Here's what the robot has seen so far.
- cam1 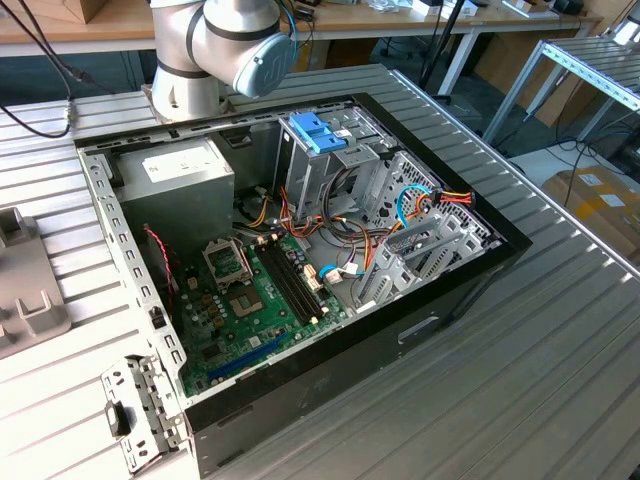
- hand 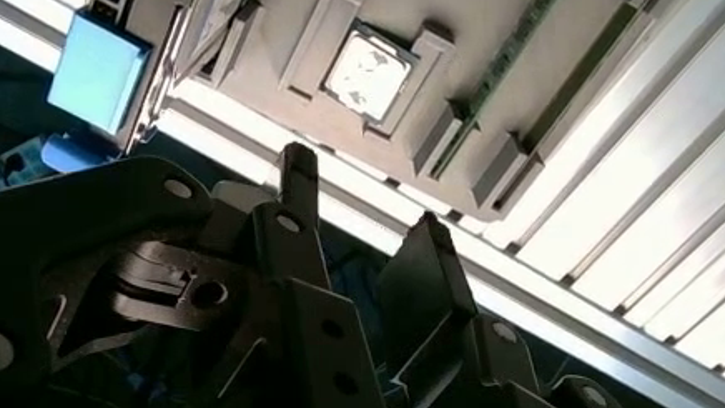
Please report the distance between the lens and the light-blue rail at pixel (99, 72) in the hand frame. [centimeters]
17.0 centimetres
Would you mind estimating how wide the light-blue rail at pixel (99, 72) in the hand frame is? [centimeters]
2.1 centimetres
